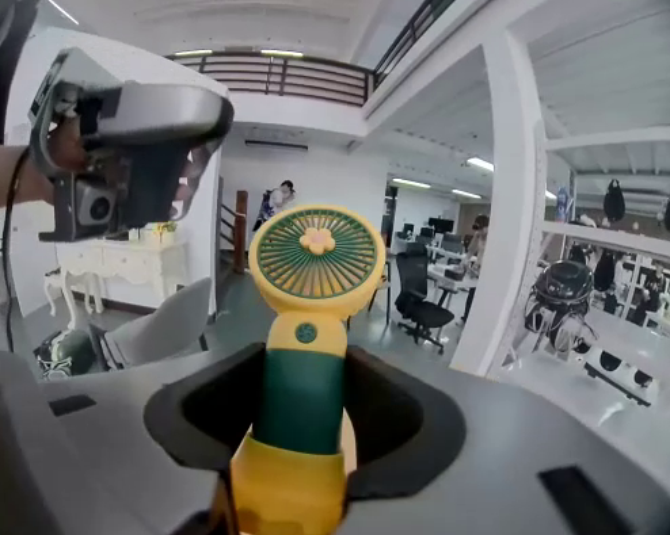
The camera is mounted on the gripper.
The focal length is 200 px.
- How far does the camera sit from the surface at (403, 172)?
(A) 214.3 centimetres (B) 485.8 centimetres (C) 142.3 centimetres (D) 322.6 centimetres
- (B)
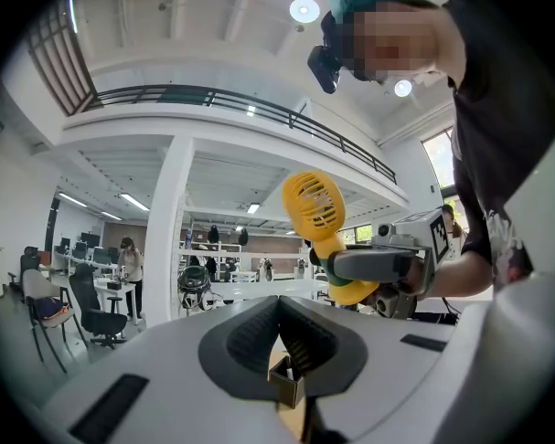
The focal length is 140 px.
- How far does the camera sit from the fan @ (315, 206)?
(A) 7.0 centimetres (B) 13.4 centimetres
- (B)
